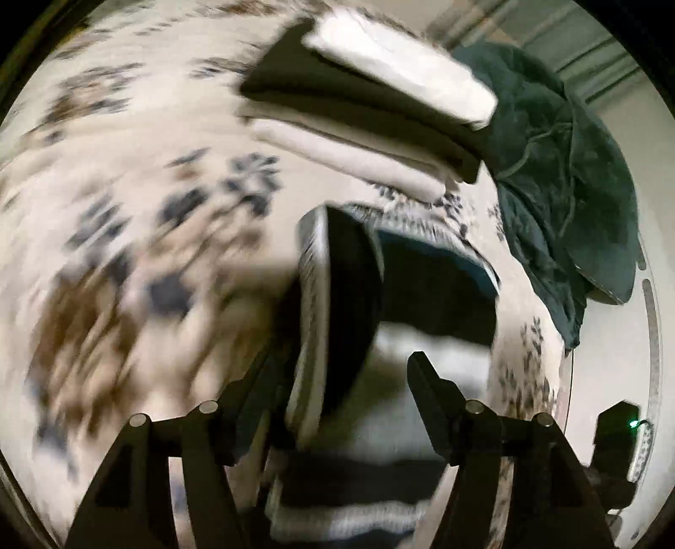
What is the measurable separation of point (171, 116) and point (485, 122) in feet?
1.165

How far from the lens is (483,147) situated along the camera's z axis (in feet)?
0.686

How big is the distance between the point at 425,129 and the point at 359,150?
7.4 cm

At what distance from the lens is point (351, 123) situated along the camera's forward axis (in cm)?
20.9

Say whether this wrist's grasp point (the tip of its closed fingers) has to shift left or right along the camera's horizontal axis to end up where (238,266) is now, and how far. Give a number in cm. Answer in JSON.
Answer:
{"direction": "left", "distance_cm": 8.8}

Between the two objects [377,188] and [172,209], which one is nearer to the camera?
[172,209]

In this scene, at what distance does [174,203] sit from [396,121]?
22.0 centimetres

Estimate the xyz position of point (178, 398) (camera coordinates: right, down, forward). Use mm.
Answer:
(-129, 87, 162)

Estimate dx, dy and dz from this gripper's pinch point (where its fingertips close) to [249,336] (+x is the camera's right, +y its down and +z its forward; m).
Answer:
(-0.075, 0.005, 0.070)

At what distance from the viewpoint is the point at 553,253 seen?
1.414ft

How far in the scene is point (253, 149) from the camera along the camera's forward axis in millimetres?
239

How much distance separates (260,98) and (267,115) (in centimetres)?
2.4

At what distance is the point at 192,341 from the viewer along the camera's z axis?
7.03 inches

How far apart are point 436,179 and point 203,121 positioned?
0.280m

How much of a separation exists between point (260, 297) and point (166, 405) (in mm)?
126

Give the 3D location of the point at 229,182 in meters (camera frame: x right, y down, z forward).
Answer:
(-0.109, -0.104, 0.221)

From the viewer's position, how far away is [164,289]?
0.579 ft

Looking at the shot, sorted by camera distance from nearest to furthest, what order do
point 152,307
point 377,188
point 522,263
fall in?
point 152,307 < point 377,188 < point 522,263

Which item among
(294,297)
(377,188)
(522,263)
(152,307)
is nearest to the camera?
(152,307)

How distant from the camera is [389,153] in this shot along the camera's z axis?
24.7 centimetres

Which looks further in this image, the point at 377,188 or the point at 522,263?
the point at 522,263

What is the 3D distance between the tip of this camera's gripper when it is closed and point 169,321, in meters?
0.144

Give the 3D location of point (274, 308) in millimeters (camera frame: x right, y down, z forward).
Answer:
(-57, 18, 216)

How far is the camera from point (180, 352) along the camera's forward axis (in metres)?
0.172

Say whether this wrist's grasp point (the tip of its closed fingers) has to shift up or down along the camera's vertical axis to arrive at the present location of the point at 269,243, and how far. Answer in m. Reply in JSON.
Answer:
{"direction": "up", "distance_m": 0.075}

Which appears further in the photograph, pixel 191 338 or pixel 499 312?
pixel 499 312

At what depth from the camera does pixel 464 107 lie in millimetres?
195
